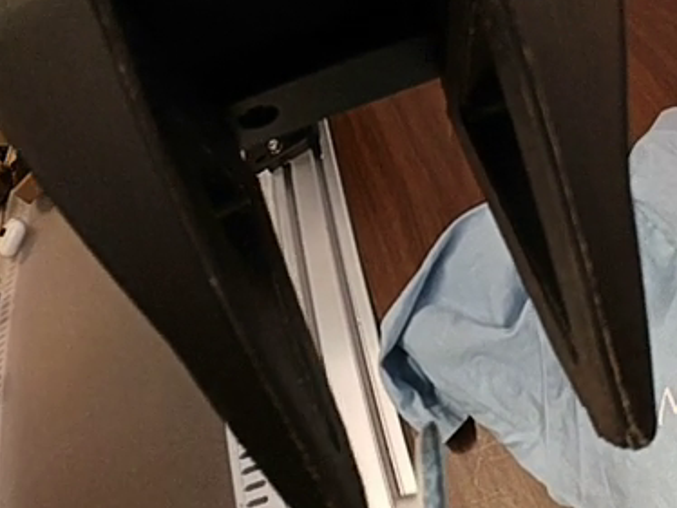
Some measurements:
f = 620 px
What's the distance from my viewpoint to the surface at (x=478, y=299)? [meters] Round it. It's 0.32 m away.
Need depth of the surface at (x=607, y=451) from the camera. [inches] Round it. I'd estimate 10 in.
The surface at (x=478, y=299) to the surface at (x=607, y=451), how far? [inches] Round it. Just about 4 in.
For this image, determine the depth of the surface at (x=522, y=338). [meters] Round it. Its depth is about 0.28 m.
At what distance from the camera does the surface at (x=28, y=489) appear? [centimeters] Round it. It's 51 cm away.
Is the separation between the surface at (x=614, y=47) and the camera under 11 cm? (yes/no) yes
